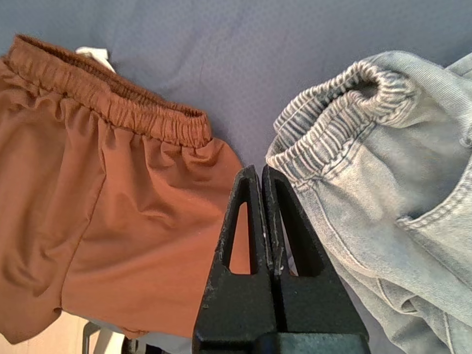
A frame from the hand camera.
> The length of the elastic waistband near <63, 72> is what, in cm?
A ruler laid along the elastic waistband near <63, 72> would read about 26.8 cm.
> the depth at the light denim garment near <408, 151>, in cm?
From the lens, the light denim garment near <408, 151> is about 30.2 cm away.
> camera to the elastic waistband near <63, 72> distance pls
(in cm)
The elastic waistband near <63, 72> sits 38.5 cm from the camera.
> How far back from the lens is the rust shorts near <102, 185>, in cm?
The rust shorts near <102, 185> is at a depth of 38.8 cm.
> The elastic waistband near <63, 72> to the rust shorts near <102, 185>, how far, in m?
The direct distance between the elastic waistband near <63, 72> and the rust shorts near <102, 185> works out to 0.148 m.
